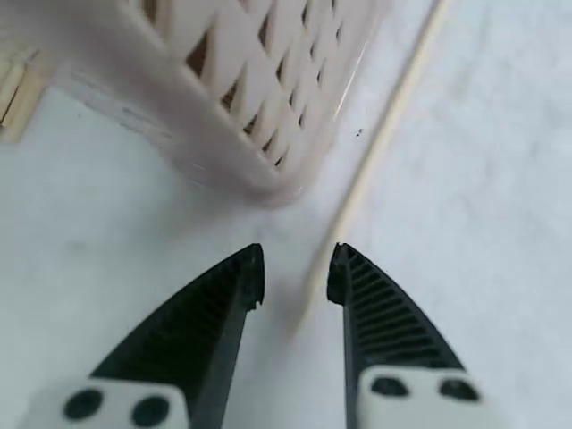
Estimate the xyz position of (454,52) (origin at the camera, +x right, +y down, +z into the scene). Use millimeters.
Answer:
(71, -64, 166)

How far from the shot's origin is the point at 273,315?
0.166 metres

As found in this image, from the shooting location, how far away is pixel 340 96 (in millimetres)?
172

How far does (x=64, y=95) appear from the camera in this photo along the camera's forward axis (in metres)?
0.219

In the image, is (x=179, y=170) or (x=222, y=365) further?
(x=179, y=170)

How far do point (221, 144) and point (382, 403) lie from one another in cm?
7.1

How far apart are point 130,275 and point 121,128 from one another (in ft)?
0.249

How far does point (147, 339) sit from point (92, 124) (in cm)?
15.5

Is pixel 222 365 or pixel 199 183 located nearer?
pixel 222 365

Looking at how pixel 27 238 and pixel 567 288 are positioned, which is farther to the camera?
pixel 27 238

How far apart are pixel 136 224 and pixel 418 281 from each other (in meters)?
0.128

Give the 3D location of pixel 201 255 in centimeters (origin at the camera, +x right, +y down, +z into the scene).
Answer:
(-3.5, 2.1, 17.9)

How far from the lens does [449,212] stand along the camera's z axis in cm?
15.5

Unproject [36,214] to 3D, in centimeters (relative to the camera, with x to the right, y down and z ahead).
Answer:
(-12.5, 0.3, 20.8)

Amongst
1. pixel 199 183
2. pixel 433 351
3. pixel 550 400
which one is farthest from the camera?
pixel 199 183

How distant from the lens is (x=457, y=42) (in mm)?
167

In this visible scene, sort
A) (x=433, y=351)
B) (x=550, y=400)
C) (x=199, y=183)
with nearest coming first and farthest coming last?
(x=433, y=351) → (x=550, y=400) → (x=199, y=183)

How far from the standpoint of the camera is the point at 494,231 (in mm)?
150

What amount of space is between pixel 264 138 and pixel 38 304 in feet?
0.494

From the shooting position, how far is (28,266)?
202 mm

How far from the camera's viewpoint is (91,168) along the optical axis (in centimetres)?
20.6

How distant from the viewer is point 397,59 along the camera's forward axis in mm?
172

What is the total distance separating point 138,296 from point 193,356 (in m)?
0.103
